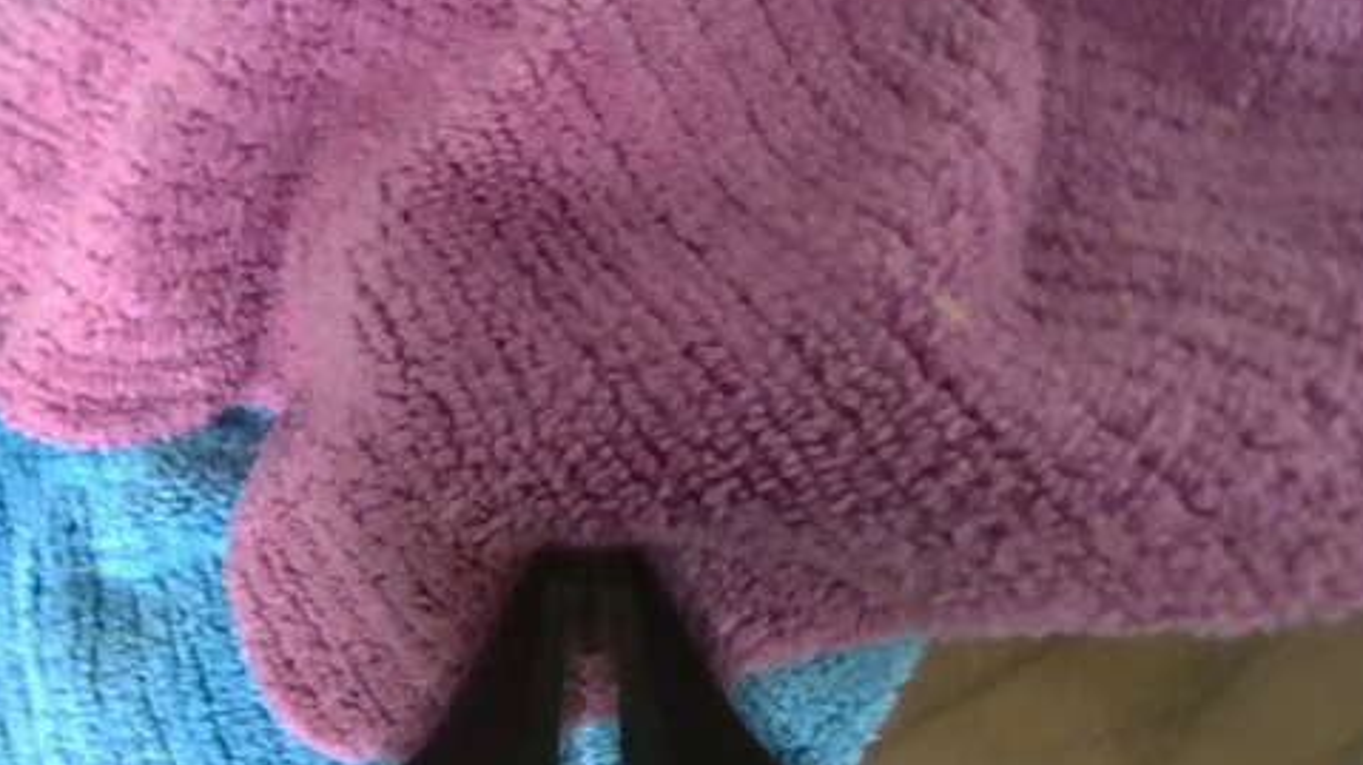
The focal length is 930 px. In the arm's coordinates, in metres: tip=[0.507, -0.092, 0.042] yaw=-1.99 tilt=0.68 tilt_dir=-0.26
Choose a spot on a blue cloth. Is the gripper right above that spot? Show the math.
Blue cloth: at (27, 649)
Where the gripper would land: (613, 588)
Offset right in the picture: about -0.095 m
Offset up in the picture: about -0.012 m
Picture right, in the arm's axes = (cos(yaw), sin(yaw)) = (cos(-1.99), sin(-1.99)) = (-0.407, -0.913)
Picture up, in the arm's axes = (-sin(yaw), cos(yaw)) = (0.913, -0.407)
Move = offset right * picture right + offset up * picture up = -0.095 * (-0.407, -0.913) + (-0.012) * (0.913, -0.407) = (0.028, 0.092) m
Target = tip + move = (0.507, -0.092) + (0.028, 0.092) = (0.535, 0.000) m
Distance to move = sqrt(0.028^2 + 0.092^2) = 0.096 m
Lined up (within 0.02 m)? 0.096 >= 0.02, so no
